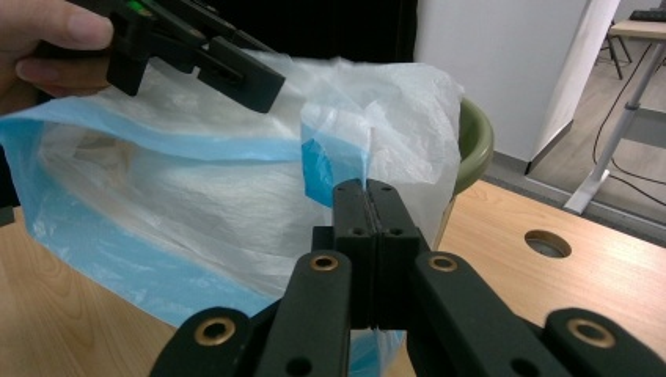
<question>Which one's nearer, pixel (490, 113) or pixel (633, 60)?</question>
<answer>pixel (490, 113)</answer>
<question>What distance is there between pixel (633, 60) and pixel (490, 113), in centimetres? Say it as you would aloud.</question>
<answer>three hundred four centimetres</answer>
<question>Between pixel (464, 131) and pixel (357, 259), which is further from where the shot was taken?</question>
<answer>pixel (464, 131)</answer>
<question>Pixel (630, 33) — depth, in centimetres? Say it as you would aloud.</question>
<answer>one hundred eight centimetres</answer>
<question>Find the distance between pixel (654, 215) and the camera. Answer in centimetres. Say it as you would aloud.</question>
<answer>one hundred forty-four centimetres</answer>
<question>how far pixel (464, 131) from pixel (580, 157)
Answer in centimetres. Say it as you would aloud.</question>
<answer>two hundred six centimetres</answer>
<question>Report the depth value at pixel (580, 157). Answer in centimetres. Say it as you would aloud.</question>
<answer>one hundred eighty-five centimetres</answer>
